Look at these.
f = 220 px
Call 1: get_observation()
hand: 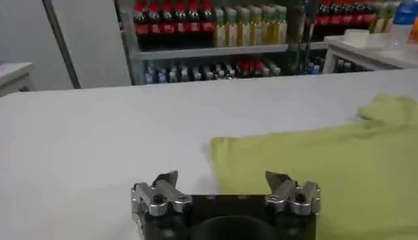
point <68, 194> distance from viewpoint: 0.268 meters
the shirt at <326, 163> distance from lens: 0.298 meters
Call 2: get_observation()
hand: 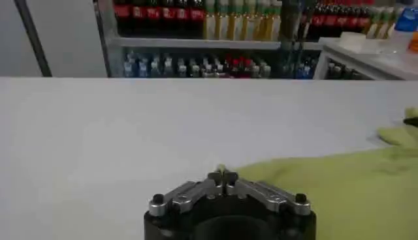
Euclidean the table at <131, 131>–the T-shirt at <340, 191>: 0.279 meters
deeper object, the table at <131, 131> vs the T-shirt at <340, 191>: the table
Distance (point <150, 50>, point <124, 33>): 0.257 meters
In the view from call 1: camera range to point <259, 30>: 1.238 meters
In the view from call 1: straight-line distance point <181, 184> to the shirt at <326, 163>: 0.201 meters
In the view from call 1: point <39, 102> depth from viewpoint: 0.519 meters
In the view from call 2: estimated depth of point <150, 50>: 1.342 meters
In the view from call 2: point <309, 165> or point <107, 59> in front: point <309, 165>
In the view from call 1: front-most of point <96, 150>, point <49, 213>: point <49, 213>
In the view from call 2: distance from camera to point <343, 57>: 0.955 meters
